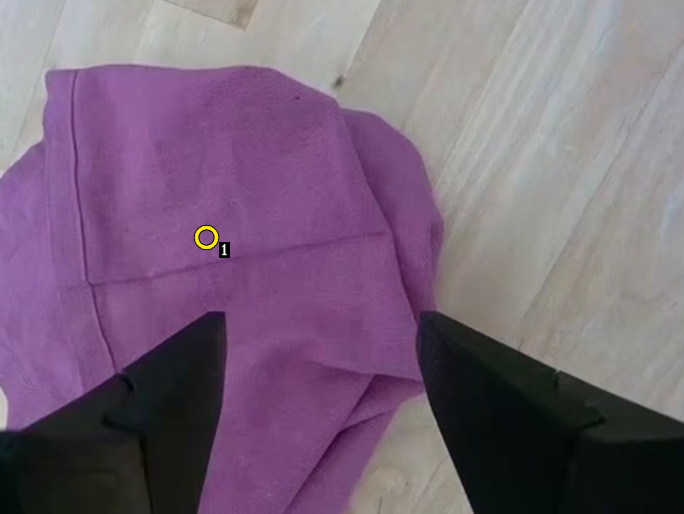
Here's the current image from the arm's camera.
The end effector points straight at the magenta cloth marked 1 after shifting four centimetres left and zero centimetres up.
